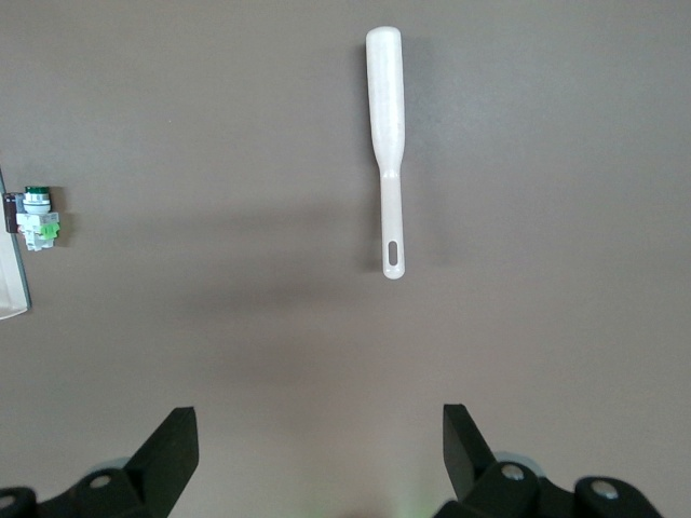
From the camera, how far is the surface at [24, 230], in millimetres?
537
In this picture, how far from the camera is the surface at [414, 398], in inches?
23.8
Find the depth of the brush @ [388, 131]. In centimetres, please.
47.4
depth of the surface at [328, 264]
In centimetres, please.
56.2
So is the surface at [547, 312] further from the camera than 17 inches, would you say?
yes
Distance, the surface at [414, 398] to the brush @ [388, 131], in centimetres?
37.5
